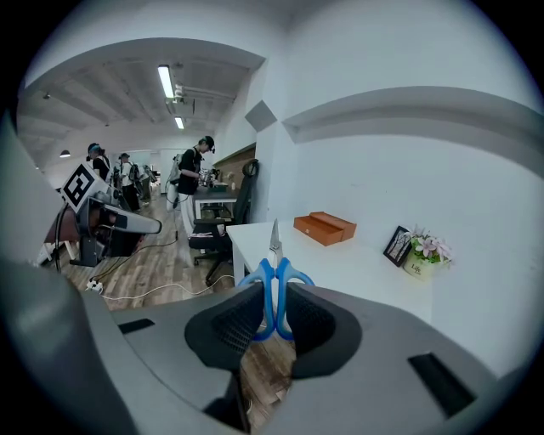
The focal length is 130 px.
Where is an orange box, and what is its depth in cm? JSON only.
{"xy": [325, 234], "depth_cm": 60.8}
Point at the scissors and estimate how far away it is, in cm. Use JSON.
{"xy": [265, 272], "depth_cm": 11.6}
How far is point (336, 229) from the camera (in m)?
0.699
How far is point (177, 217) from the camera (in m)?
3.081
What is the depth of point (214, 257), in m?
1.632
